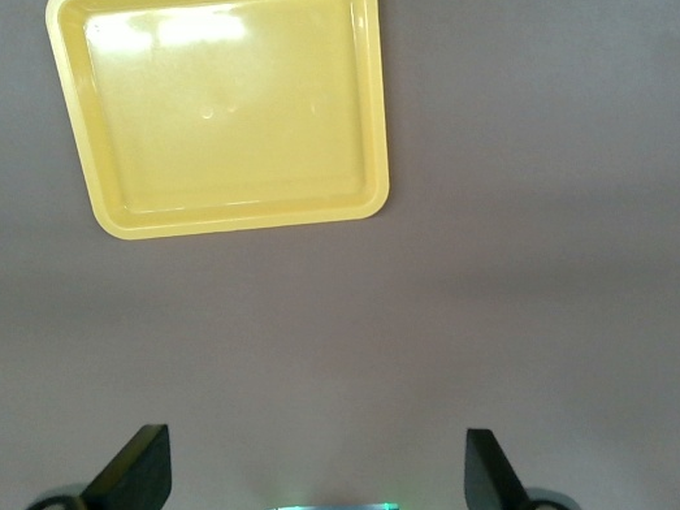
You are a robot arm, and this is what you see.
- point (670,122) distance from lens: 569 mm
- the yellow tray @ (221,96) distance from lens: 561 mm
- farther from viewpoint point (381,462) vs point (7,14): point (381,462)
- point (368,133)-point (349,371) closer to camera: point (368,133)
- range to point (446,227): 608 mm
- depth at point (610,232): 610 mm
